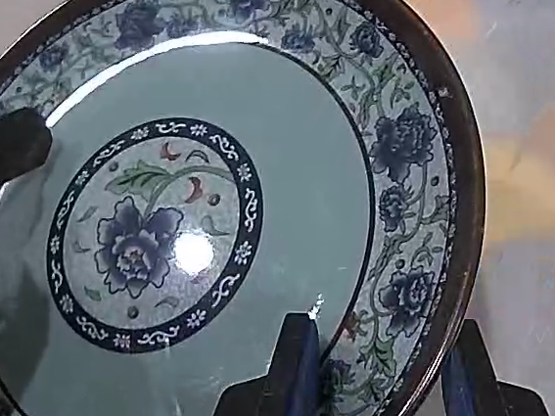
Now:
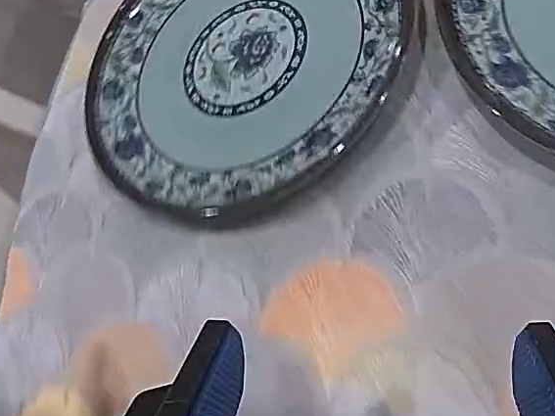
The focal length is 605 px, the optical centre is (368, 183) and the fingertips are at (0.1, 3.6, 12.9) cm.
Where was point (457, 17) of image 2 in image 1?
out of view
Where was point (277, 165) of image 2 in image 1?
out of view
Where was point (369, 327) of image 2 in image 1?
[449, 29]
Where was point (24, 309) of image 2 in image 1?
out of view
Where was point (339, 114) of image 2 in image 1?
out of view
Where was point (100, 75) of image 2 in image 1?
out of view
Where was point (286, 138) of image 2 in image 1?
out of view
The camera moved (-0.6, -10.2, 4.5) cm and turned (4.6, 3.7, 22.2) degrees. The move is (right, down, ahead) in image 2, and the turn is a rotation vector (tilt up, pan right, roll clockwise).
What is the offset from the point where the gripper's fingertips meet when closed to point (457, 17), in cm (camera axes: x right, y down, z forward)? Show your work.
In image 1: out of view, so can't triangulate
Depth ≈ 24.2 cm
Right of the camera ≈ 3.7 cm
Down from the camera ≈ -6.9 cm
Offset = (right, down, depth) − fingertips = (3.7, -6.9, 24.2) − (0.1, 3.6, 12.9) = (3.6, -10.5, 11.3) cm
Between the fingers? no
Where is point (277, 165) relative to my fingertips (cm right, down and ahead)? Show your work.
In image 1: out of view, so can't triangulate
Depth ≈ 24.9 cm
Right of the camera = (x − centre x) × depth ÷ focal length = (277 − 368) × 24.9 ÷ 605 = -3.7 cm
Down from the camera = (y − centre y) × depth ÷ focal length = (165 − 183) × 24.9 ÷ 605 = -0.7 cm
Offset = (right, down, depth) − fingertips = (-3.7, -0.7, 24.9) − (0.1, 3.6, 12.9) = (-3.8, -4.3, 12.0) cm
Between the fingers? no
